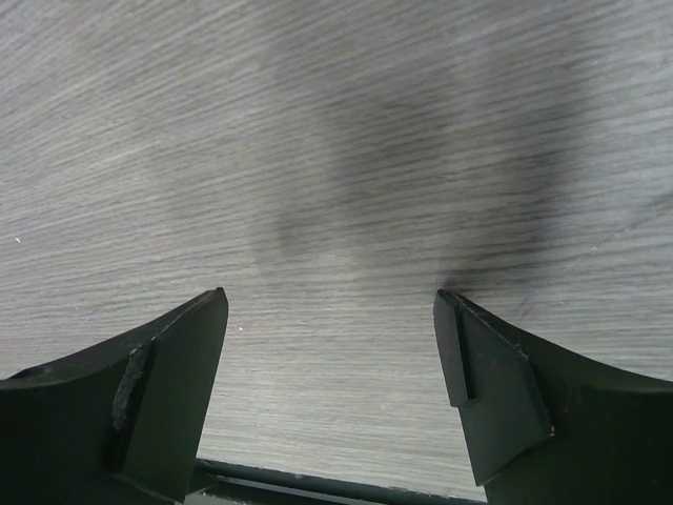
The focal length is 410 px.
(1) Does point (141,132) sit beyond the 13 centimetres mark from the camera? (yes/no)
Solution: yes
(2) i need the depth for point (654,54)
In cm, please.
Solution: roughly 9.8 centimetres
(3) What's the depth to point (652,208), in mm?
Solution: roughly 113 millimetres
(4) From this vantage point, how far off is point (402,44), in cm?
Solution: roughly 11.6 centimetres
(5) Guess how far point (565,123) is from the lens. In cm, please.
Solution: roughly 11.1 centimetres
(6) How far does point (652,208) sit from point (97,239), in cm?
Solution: roughly 22.8 centimetres
